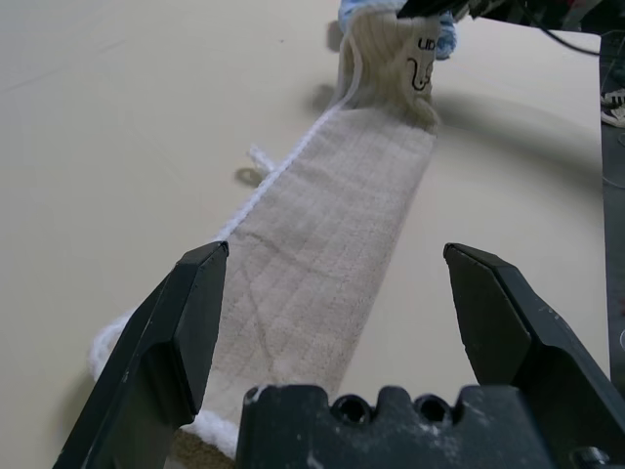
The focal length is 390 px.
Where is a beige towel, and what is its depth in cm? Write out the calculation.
Location: (313, 238)
Opposite edges: (248, 203), (388, 259)
Span in the image = √((388 - 248)² + (259 - 203)²) = 151 px
Real span ≈ 11.1 cm
Distance = focal length · real span / span in the image = 390 · 11.1 / 151 = 28.7 cm
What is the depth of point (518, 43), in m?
0.55
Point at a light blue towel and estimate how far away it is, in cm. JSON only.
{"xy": [447, 39], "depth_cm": 50.6}
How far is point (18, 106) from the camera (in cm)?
37.4
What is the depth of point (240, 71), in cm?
44.3
